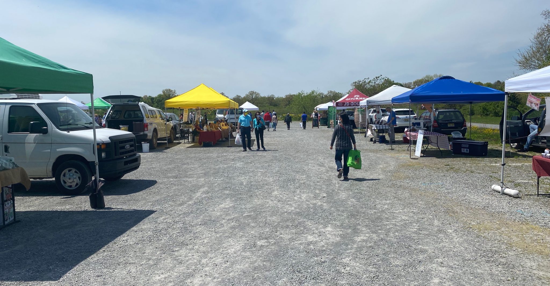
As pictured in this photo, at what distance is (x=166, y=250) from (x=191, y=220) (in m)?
1.31

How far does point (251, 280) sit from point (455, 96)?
1153 centimetres

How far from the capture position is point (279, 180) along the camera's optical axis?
9367 mm

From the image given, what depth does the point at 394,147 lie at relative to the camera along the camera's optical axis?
17.2 metres

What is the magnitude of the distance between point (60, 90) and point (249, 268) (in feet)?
14.1

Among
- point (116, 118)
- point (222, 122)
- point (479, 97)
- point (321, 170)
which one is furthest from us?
point (222, 122)

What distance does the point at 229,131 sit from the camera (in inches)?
762

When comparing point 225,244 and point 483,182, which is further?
point 483,182

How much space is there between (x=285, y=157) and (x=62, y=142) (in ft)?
25.2

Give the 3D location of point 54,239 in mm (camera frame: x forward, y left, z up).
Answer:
(5242, 3006, -1322)

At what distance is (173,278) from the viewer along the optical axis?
3.97 meters

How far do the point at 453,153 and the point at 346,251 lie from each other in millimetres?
11113

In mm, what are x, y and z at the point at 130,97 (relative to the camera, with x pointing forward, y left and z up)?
(16750, 6288, 1975)

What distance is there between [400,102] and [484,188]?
271 inches

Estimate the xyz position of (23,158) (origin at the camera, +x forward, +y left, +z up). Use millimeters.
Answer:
(7938, 5201, -330)

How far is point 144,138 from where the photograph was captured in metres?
16.8

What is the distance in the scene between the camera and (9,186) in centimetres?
594

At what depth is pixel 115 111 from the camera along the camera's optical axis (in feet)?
56.5

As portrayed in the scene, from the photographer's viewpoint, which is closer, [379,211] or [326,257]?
[326,257]

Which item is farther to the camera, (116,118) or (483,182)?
(116,118)

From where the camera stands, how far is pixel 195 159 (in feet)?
44.9

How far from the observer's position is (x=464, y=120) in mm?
19031

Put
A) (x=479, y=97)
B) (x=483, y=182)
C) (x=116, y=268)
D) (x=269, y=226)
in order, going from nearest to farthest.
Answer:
(x=116, y=268)
(x=269, y=226)
(x=483, y=182)
(x=479, y=97)
